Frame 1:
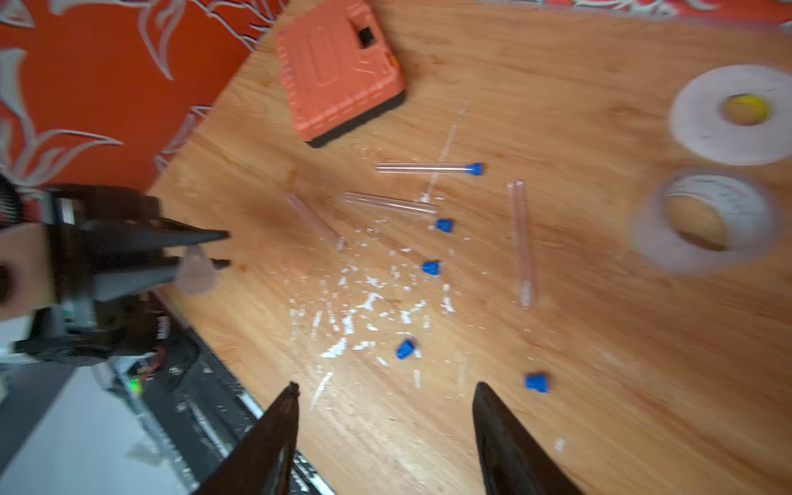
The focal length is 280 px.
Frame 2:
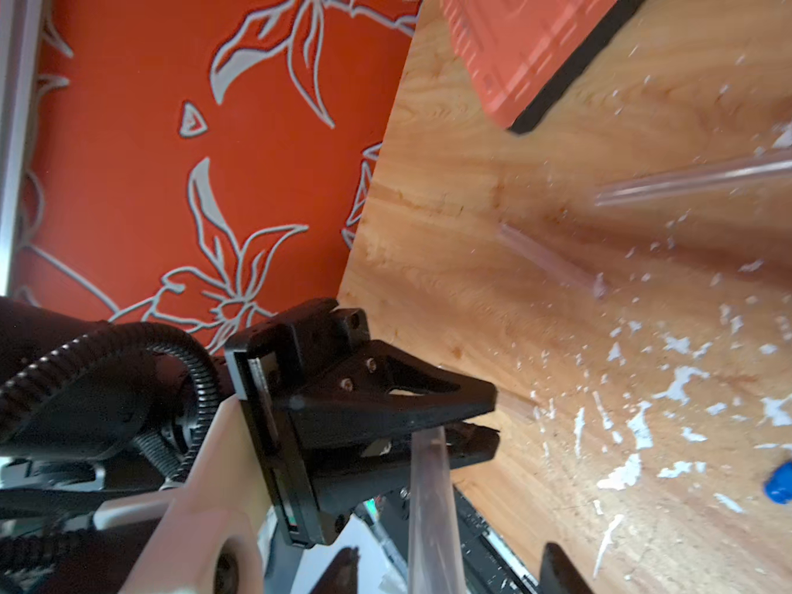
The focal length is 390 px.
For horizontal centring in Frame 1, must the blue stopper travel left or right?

left

